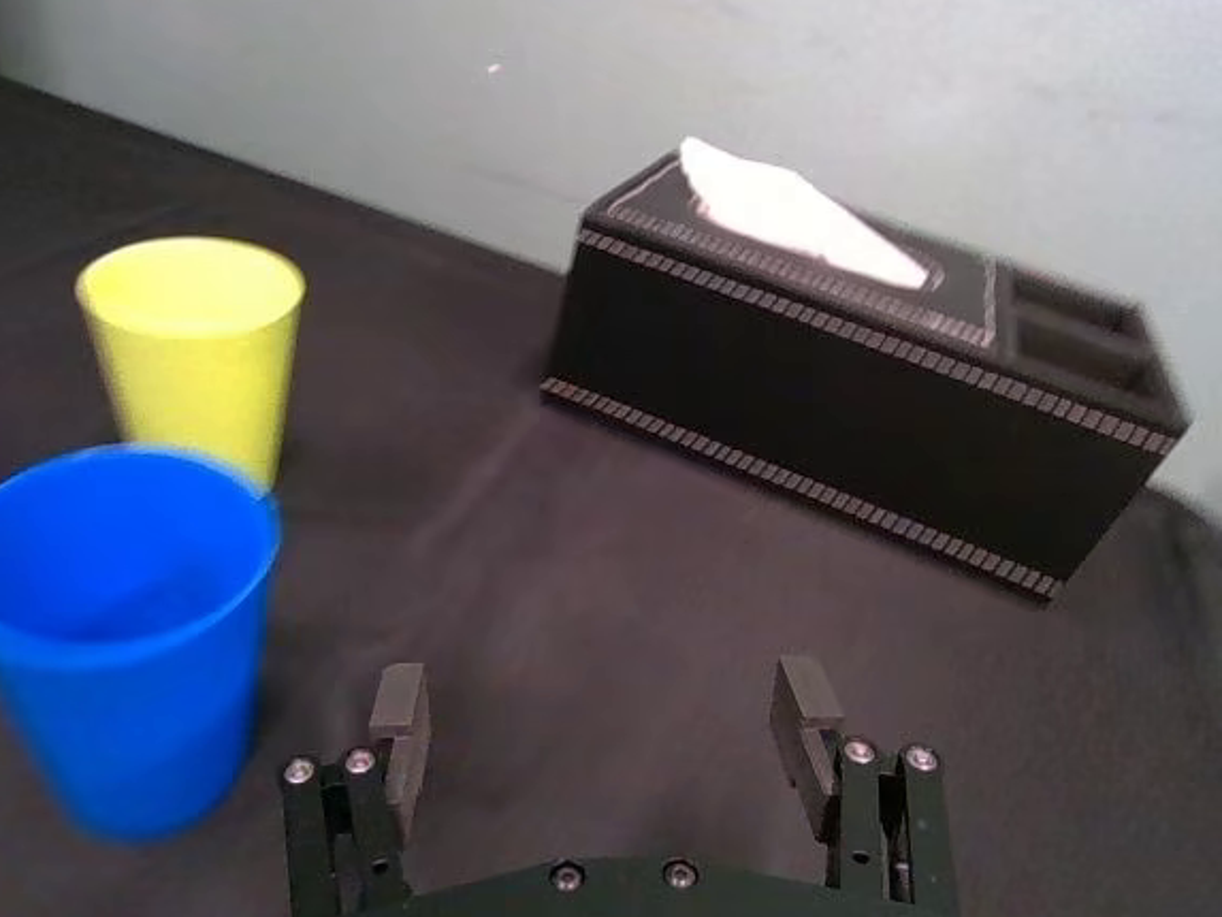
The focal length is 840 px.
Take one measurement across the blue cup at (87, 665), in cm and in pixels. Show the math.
True size ≈ 8.7 cm
Edges: (66, 811), (121, 444)
Apparent size = √((121 - 66)² + (811 - 444)²) = 371 px
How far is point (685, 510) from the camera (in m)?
0.358
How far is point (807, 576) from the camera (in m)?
0.338
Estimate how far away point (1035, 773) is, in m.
0.279
